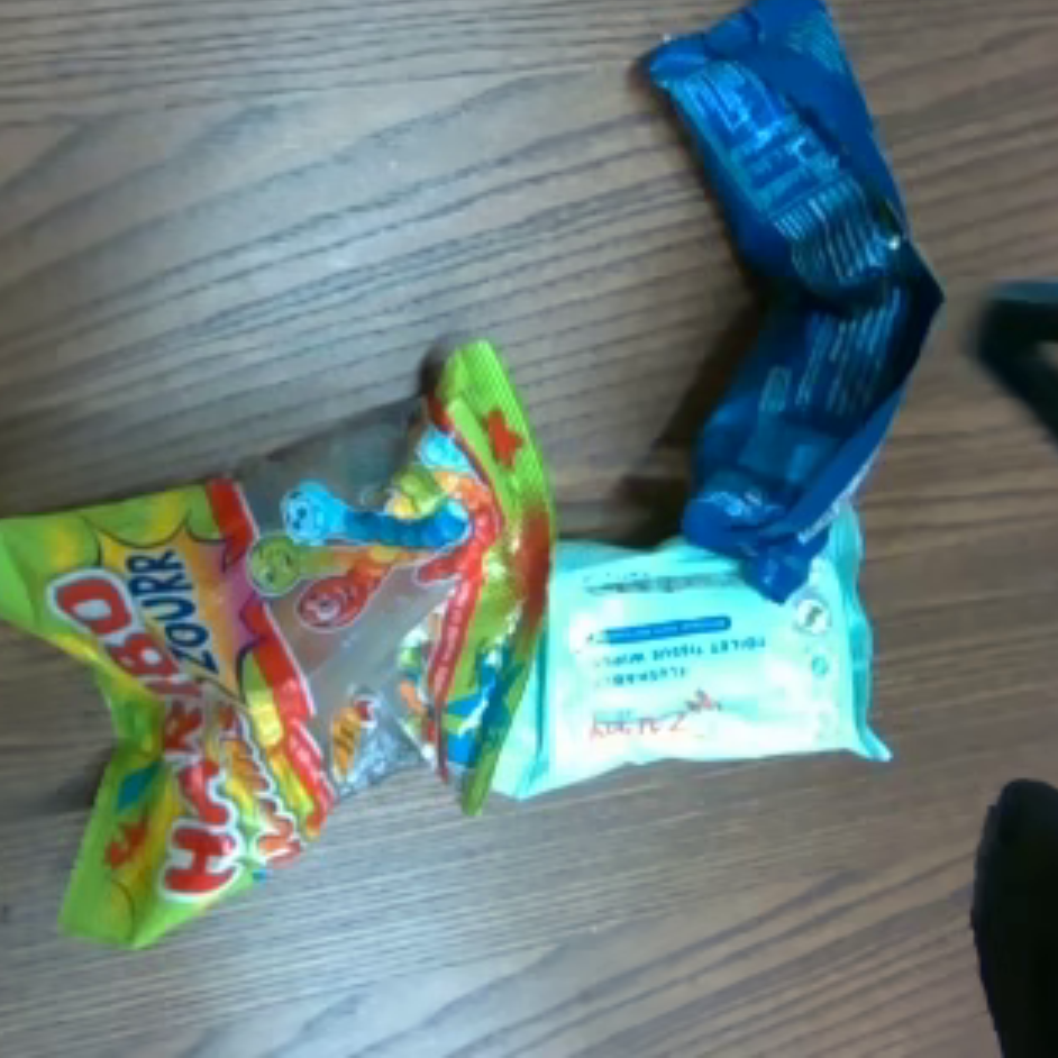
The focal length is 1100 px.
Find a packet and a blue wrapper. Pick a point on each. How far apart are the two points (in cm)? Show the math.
Packet: pixel (692, 672), depth ≈ 33.3 cm
Blue wrapper: pixel (759, 82), depth ≈ 31.7 cm
Offset in the image plane ≈ 17.5 cm
Depth offset = 33.3 − 31.7 = 1.6 cm
Total distance = √(offset in the image plane² + depth offset²) = √(17.5² + 1.6²) = 17.6 cm
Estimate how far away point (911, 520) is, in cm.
37.7
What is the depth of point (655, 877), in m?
0.375
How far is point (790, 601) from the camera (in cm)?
34.2
